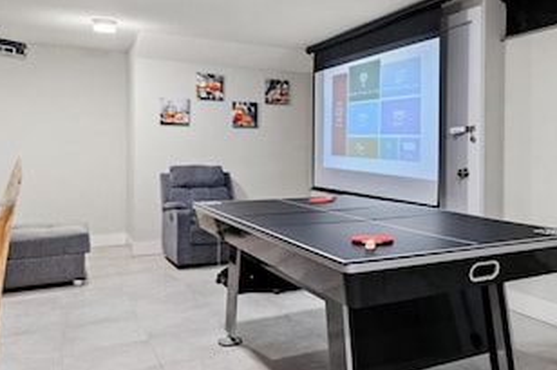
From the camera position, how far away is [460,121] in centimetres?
416

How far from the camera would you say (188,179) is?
6.16 m

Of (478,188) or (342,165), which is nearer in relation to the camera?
(478,188)

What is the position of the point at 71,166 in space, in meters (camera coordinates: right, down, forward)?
(-2.40, -0.24, 6.93)

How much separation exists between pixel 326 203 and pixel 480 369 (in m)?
1.41

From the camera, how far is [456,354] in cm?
240

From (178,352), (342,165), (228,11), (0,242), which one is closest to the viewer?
(0,242)

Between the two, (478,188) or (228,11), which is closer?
(478,188)

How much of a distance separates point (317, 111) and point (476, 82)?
2.53m

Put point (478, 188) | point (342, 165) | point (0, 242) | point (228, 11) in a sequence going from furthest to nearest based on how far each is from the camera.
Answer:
point (342, 165) > point (228, 11) > point (478, 188) > point (0, 242)

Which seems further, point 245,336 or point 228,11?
point 228,11

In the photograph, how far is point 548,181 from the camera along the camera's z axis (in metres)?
3.60

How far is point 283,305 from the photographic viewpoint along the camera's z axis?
167 inches

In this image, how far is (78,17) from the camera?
5.29 meters

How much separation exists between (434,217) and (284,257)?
3.34 feet

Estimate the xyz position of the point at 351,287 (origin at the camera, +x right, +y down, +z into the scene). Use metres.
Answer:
(0.24, 0.33, 1.74)

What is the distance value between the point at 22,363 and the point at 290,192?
443 centimetres

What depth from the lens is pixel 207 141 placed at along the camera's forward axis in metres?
6.81

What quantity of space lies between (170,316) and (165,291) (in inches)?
29.2

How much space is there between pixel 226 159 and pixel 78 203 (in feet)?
5.90

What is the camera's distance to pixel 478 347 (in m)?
2.45

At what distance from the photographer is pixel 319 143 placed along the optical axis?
6.26m

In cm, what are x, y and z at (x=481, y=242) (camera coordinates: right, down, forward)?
(79, 22, 199)
